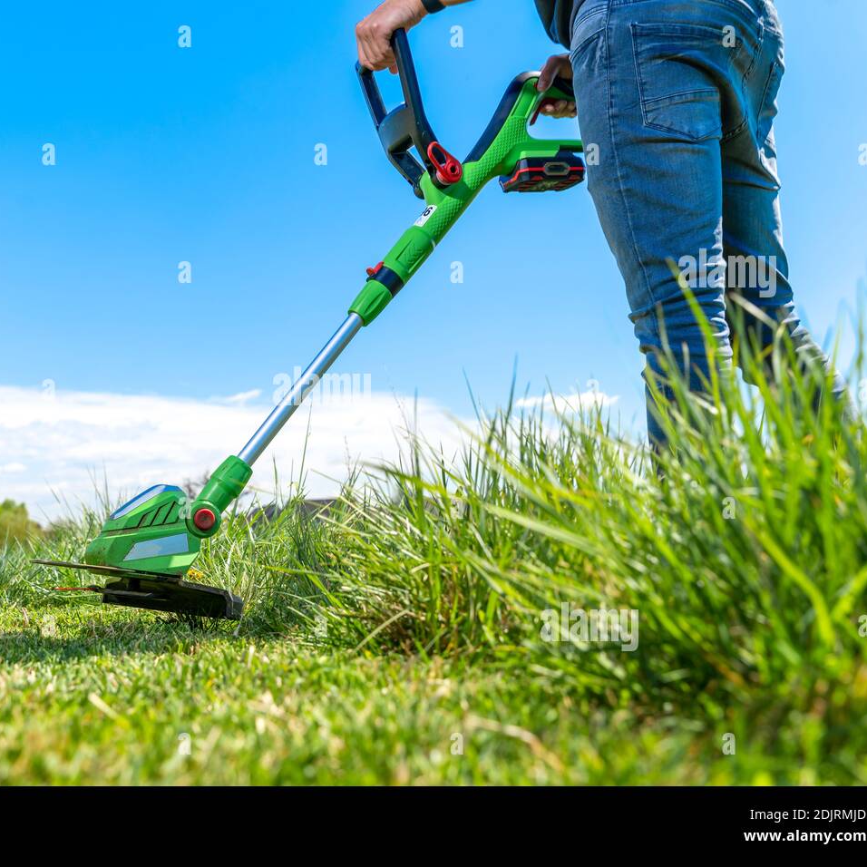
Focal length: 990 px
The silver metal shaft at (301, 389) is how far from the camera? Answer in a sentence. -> From the lens, the silver metal shaft at (301, 389) is about 147 cm away.
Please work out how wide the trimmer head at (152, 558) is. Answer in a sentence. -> The trimmer head at (152, 558) is approximately 24 cm in width.
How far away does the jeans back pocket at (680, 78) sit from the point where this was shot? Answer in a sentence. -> The estimated depth of the jeans back pocket at (680, 78) from the camera is 129 cm.
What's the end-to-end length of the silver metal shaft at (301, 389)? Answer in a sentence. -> The estimated length of the silver metal shaft at (301, 389) is 28 cm.
